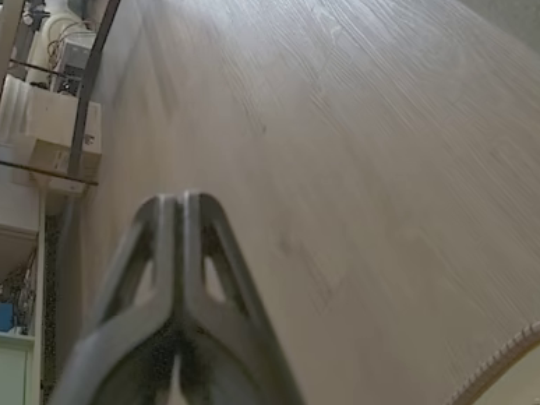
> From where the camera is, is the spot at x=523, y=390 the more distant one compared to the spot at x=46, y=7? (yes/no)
no
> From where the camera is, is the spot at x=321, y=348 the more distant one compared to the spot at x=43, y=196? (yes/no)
no
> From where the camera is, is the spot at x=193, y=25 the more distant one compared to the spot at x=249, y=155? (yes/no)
yes
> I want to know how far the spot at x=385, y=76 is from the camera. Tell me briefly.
Approximately 0.92m.
